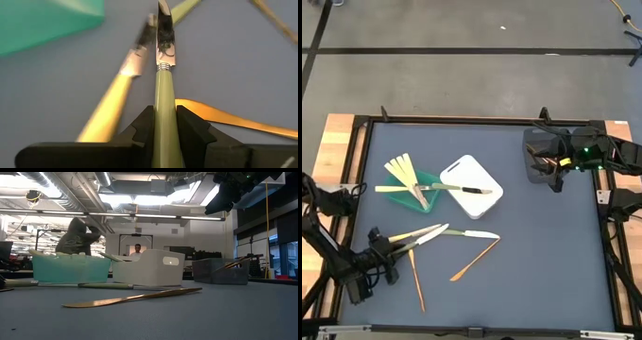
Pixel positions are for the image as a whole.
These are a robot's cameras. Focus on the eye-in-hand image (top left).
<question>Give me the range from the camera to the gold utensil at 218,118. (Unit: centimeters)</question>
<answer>11.1</answer>
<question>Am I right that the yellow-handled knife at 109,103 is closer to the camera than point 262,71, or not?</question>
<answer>yes</answer>
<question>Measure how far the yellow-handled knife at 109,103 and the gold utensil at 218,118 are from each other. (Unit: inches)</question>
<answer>3.2</answer>
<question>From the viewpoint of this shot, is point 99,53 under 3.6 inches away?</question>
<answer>no</answer>
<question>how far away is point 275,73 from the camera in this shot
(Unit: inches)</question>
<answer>5.8</answer>
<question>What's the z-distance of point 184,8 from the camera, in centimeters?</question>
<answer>19.7</answer>
